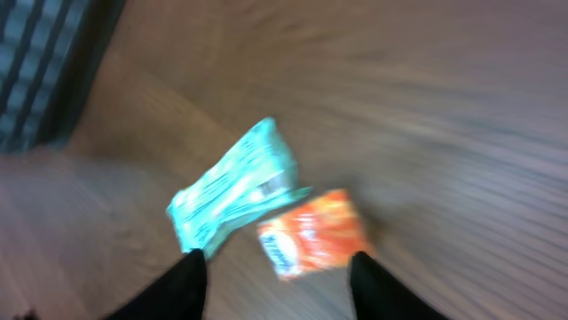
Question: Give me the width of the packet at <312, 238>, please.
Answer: approximately 4.8 centimetres

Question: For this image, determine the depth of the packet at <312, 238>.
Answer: approximately 20.9 centimetres

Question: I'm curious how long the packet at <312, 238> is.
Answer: approximately 7.5 centimetres

